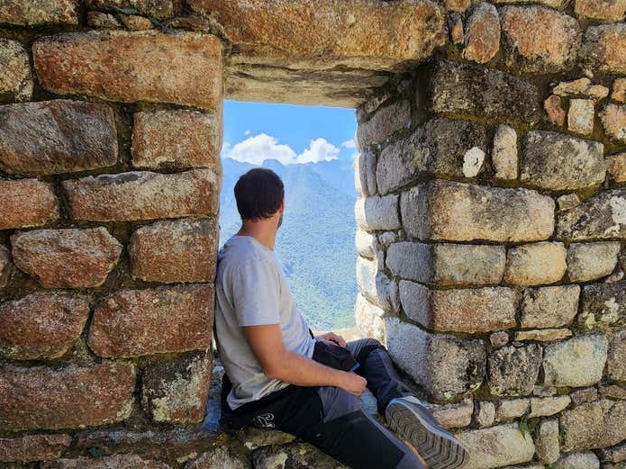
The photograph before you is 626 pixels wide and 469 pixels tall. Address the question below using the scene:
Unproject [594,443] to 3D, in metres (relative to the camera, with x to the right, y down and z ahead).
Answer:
(1.40, 1.04, 2.04)

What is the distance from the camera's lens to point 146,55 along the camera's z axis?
1.44 meters

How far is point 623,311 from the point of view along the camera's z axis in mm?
2004

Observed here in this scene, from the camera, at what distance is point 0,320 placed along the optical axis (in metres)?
1.39

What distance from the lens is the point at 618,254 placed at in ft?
6.53

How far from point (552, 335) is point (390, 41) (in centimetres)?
152

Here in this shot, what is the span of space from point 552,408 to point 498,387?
0.33 metres

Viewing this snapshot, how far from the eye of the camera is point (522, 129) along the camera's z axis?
1850 millimetres

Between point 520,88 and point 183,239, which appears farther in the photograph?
point 520,88

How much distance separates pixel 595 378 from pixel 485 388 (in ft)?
1.98

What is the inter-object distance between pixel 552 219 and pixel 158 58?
5.85ft

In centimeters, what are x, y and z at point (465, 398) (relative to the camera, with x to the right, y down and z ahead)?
(69, 74, 186)

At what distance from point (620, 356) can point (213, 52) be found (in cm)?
233

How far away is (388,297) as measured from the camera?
7.42 feet

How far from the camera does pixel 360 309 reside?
2849mm

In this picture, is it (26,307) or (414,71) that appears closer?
(26,307)

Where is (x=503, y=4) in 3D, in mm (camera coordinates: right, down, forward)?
(825, -997, 1786)

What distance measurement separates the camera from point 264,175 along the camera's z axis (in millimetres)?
1711

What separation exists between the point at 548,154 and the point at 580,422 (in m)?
1.31

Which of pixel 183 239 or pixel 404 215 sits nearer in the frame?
pixel 183 239

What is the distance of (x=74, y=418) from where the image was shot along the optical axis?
1467 mm
